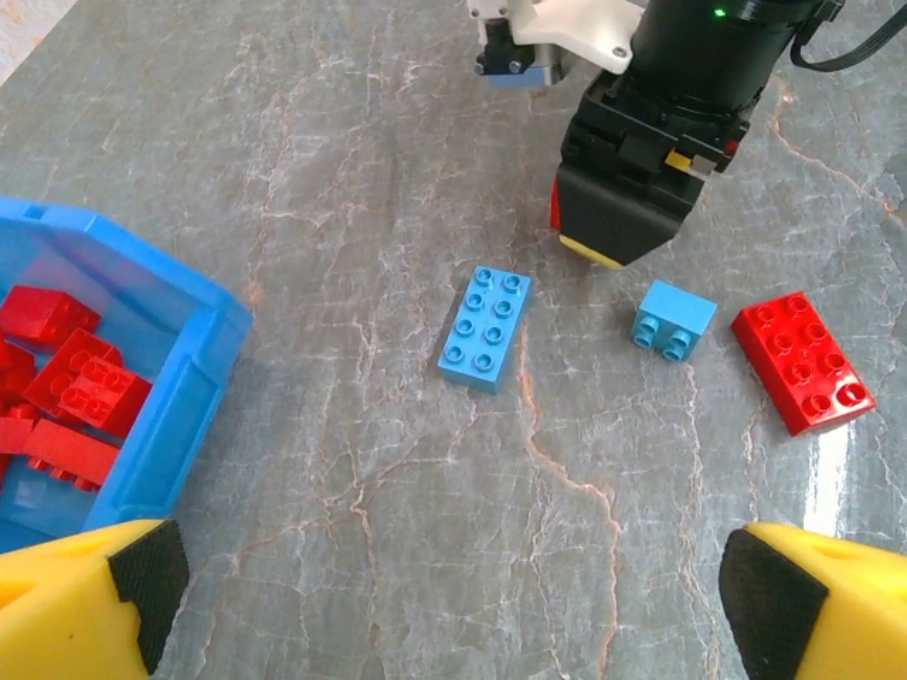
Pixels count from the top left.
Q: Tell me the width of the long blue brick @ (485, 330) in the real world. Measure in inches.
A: 1.3 in
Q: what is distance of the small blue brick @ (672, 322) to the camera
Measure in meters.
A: 0.266 m
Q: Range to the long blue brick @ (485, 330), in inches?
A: 11.4 in
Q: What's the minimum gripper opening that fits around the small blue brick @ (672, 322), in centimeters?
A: 3.0 cm
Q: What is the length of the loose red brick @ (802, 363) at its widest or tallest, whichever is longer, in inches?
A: 2.5 in
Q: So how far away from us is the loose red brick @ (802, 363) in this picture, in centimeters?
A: 25.7 cm
